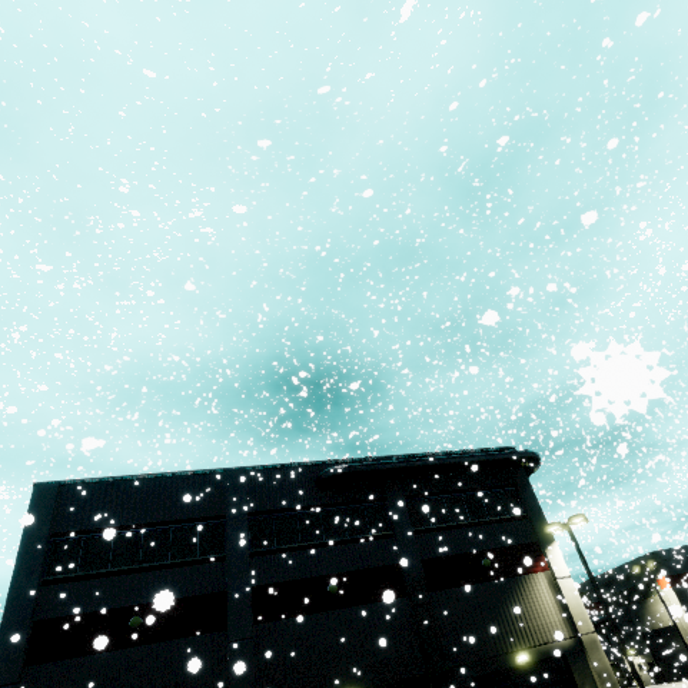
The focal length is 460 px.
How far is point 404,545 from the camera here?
22.0 m

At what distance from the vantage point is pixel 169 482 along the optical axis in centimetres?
2205

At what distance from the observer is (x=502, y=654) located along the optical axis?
19574 millimetres

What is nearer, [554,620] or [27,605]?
[27,605]

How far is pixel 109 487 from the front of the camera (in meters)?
21.4

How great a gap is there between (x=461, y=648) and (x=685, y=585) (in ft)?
53.9

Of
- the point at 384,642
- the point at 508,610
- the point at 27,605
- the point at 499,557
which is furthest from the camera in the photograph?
the point at 499,557

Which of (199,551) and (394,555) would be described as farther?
(394,555)

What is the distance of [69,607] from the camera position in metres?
18.1

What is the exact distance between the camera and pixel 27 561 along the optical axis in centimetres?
1868

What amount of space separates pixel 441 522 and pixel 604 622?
43.2 meters

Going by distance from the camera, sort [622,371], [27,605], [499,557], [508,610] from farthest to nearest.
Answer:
[499,557], [508,610], [27,605], [622,371]

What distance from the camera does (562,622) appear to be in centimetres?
2121

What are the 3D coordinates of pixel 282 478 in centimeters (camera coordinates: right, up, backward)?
(-306, -701, -2327)

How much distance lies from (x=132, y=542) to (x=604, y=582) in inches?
2137

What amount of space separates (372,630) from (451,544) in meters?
5.78

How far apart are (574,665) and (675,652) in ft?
120

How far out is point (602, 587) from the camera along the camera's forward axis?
170 feet

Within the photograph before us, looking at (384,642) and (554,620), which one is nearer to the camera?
(384,642)

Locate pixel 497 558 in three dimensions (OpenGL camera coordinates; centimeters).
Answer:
(791, -1116, -2269)

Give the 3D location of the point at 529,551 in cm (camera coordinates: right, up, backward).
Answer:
(988, -1112, -2329)

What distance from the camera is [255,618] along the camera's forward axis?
19.0 metres

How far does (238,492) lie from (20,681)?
32.1ft
